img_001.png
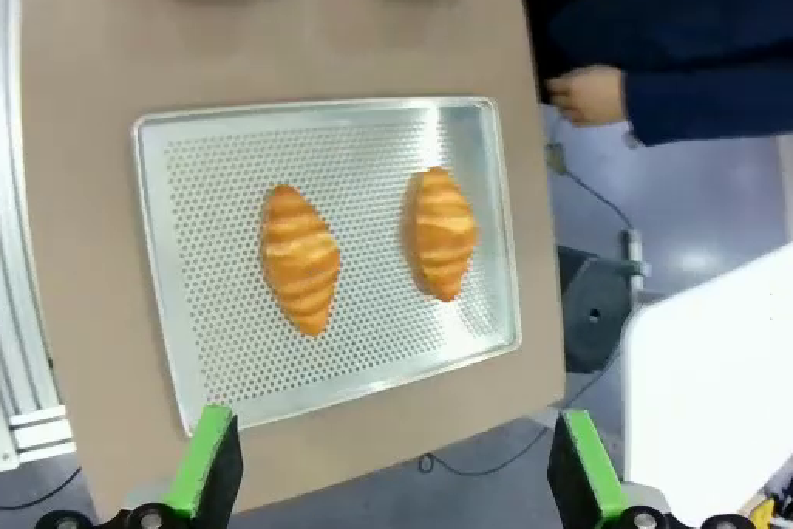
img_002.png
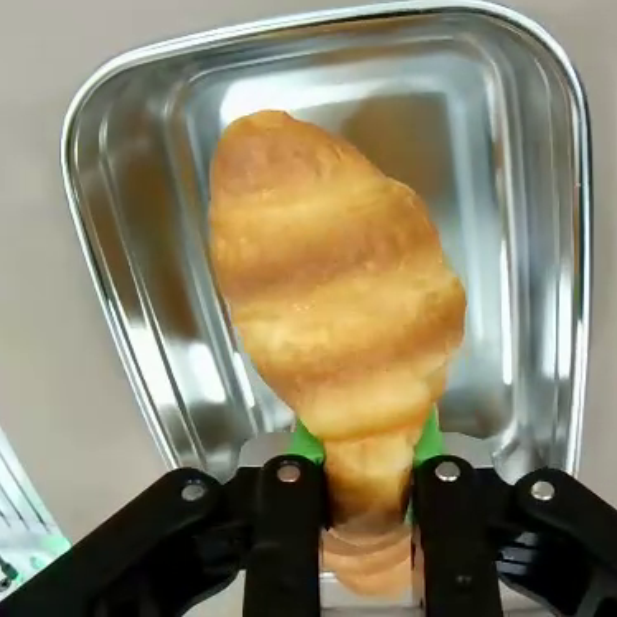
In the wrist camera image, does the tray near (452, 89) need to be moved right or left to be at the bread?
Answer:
left
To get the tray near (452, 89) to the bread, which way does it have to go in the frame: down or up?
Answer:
down
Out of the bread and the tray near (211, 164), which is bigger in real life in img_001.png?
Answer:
the tray
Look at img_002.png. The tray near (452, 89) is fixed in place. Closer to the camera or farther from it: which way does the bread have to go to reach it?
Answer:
farther
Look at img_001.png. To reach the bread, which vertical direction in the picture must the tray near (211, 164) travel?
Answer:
down
